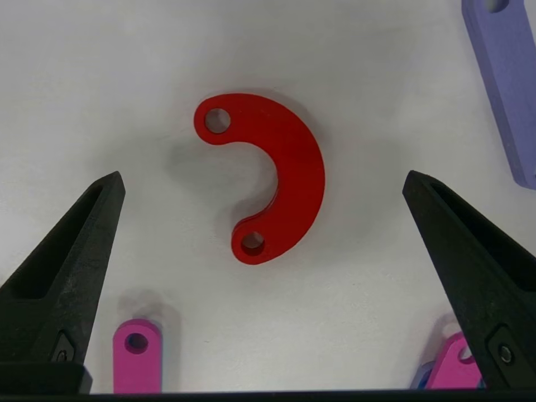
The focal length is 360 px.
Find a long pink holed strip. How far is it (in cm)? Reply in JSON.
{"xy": [137, 335], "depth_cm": 15.5}
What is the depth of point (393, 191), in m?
0.153
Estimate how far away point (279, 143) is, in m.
0.142
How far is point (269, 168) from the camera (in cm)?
14.9
